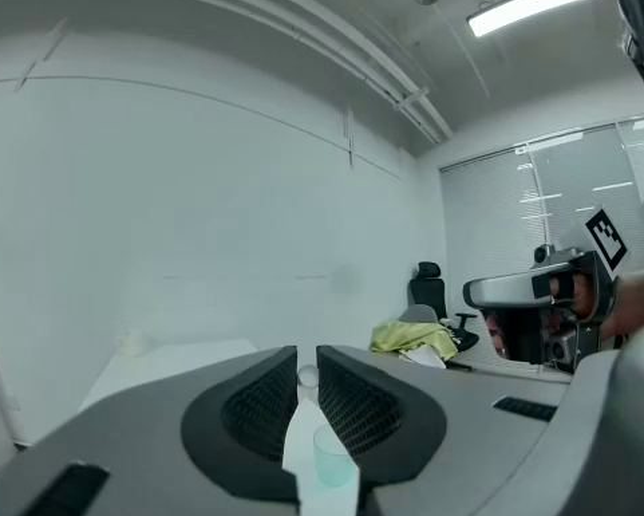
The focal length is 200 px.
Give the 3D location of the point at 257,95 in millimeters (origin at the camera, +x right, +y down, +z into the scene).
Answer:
(-403, -1067, 1059)

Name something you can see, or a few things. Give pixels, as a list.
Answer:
- teal cup (334,457)

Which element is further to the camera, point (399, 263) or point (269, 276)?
point (399, 263)

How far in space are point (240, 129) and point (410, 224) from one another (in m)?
1.861

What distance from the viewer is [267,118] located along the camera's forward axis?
1108 mm

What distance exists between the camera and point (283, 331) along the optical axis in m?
1.145

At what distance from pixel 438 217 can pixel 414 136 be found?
1179mm

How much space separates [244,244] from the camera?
1.024 m

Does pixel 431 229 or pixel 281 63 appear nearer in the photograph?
pixel 281 63

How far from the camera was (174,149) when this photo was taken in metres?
0.773

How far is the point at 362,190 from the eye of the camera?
1635mm

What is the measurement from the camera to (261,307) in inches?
42.18

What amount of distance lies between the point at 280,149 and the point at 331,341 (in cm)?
133.8

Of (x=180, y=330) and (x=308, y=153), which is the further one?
(x=308, y=153)

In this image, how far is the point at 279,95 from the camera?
116.6 centimetres

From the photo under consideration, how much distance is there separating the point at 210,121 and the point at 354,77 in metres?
1.780

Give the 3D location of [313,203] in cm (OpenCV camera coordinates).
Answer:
(-5.1, -36.8, 132.0)

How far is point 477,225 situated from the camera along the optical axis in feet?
6.264
